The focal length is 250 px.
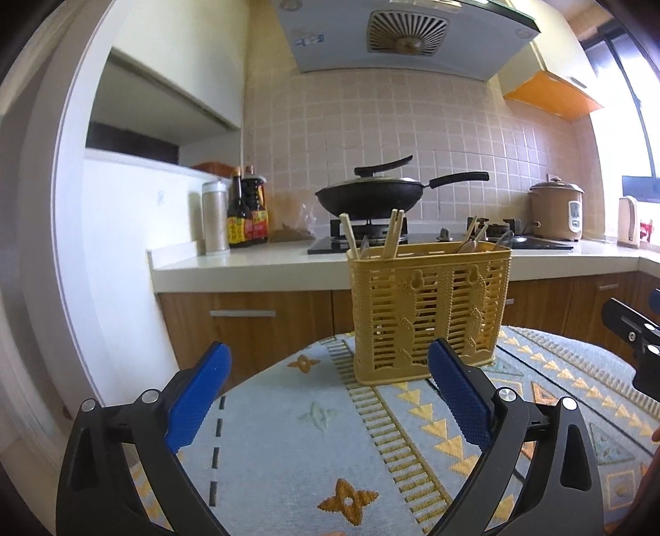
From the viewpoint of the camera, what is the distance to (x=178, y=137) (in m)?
0.845

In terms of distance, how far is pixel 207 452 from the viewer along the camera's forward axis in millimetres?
171

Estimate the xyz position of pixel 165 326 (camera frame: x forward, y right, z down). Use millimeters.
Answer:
(502, -390, 125)

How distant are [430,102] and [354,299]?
1052mm

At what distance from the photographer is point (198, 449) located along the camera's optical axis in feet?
0.569

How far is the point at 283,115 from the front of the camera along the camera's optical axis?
91.7cm

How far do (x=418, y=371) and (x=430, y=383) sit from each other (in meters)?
0.021

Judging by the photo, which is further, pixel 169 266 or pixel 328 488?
pixel 169 266

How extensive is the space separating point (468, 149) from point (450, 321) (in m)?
0.985

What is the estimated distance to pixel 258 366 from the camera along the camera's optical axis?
0.502 m

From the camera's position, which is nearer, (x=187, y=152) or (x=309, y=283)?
(x=309, y=283)

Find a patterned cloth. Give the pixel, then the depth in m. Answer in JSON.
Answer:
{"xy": [289, 433], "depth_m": 0.204}

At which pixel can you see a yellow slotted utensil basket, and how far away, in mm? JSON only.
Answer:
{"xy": [429, 313], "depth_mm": 247}

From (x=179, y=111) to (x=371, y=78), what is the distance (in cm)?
78.4

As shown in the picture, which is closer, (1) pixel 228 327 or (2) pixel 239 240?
(1) pixel 228 327

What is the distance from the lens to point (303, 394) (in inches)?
10.32

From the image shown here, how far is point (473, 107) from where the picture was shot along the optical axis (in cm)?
82.9

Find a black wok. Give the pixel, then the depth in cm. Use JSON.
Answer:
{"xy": [371, 197], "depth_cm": 60.0}

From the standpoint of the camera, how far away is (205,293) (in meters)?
0.468

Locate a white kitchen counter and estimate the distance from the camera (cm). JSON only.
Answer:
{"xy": [248, 267], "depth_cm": 44.0}

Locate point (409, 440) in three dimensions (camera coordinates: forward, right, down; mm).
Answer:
(182, 71, 147)
